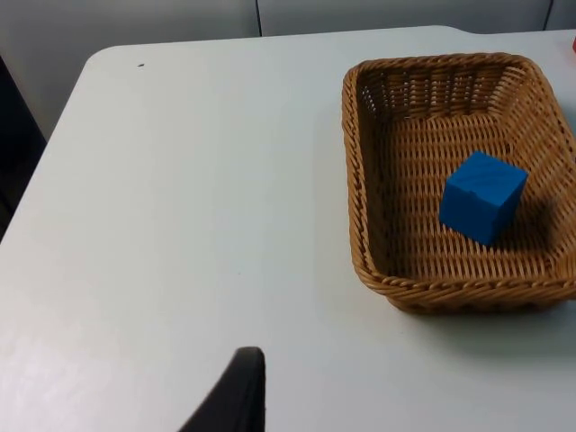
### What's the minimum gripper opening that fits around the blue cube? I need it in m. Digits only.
0.067

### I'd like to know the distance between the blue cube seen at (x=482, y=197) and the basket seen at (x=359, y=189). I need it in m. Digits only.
0.101

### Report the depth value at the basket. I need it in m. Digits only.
0.475

